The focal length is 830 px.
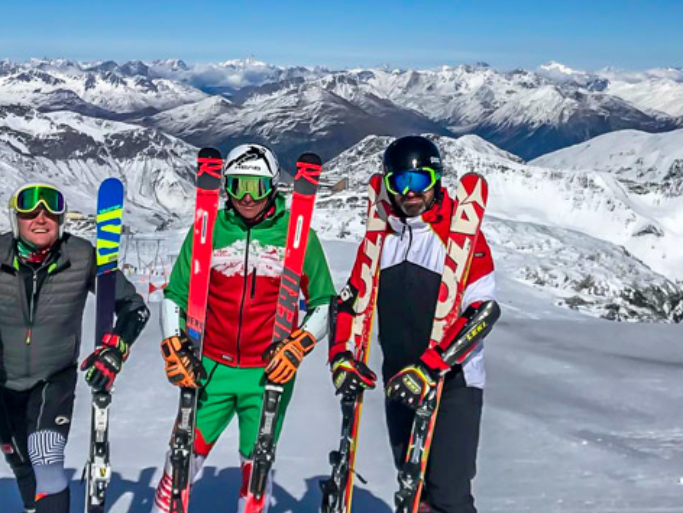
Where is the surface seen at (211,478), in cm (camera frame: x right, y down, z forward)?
(-150, 258, 990)

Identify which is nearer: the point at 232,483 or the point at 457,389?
the point at 457,389

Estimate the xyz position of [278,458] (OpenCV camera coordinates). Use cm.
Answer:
(-83, 267, 1124)

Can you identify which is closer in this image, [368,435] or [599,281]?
[368,435]

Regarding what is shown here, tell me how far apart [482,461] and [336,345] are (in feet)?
18.3

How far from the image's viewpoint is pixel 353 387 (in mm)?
6075

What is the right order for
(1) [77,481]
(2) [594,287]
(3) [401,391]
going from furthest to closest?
(2) [594,287]
(1) [77,481]
(3) [401,391]

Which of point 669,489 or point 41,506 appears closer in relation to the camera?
point 41,506

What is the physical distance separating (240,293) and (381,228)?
1.19m

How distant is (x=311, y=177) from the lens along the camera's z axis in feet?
20.8

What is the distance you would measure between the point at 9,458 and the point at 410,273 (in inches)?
138

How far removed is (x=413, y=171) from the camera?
5989mm

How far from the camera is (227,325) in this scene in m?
6.48

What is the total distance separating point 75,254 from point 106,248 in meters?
0.22

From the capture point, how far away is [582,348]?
1980 centimetres

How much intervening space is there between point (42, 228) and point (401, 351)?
2.77m

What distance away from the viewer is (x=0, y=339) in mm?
6231

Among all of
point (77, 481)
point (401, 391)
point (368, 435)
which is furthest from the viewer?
point (368, 435)

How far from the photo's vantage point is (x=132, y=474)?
404 inches

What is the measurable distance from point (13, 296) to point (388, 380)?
2.82 metres

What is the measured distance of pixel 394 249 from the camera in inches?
247

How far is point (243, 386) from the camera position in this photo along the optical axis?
656 centimetres

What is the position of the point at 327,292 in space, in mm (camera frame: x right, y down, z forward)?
(-107, 280, 6692)
